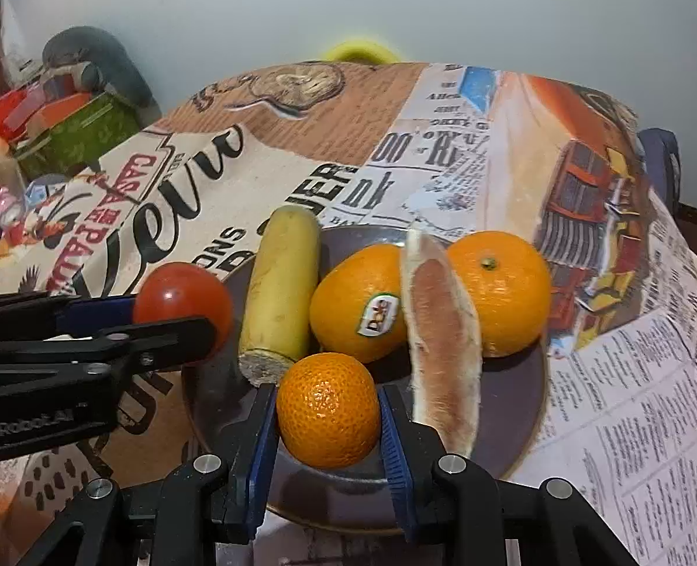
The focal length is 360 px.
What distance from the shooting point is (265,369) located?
16.2 centimetres

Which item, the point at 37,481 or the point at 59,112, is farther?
the point at 59,112

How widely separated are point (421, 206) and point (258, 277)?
0.16 metres

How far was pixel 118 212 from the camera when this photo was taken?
318 mm

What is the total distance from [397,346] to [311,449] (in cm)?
7.1

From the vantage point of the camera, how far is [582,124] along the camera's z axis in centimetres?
31.6

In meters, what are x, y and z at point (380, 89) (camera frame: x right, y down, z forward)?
(0.046, -0.258, 0.430)

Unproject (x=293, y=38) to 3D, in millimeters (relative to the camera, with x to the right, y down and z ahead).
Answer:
(-172, -852, 1032)

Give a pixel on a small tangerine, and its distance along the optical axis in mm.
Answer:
[327,409], 99 mm

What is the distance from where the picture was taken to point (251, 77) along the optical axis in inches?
17.59

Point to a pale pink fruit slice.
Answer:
(444,343)

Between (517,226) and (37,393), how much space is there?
0.29 m

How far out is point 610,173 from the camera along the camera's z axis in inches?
11.07

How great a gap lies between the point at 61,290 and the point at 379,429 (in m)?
0.28

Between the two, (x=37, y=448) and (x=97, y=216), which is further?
(x=97, y=216)

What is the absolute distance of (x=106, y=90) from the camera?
1.09 metres

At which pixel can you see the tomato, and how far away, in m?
[183, 305], 0.142 m

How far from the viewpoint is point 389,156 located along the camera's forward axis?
0.34 meters

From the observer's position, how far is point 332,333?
6.30 inches

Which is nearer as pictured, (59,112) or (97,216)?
(97,216)
